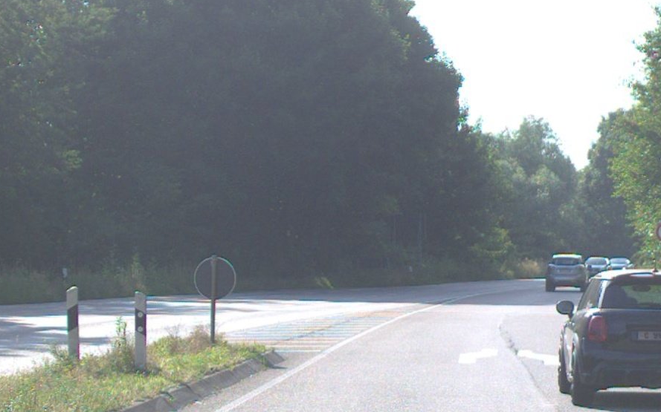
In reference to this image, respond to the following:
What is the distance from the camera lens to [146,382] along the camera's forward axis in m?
26.7

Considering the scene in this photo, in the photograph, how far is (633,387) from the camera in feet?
82.6

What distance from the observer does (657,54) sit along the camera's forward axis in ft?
246

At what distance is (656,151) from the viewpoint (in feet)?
251

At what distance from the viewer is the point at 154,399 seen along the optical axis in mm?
24266

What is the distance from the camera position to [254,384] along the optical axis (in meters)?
30.1

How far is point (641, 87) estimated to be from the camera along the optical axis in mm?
76577

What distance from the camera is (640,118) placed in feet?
248

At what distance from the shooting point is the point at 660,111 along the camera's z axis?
258 feet
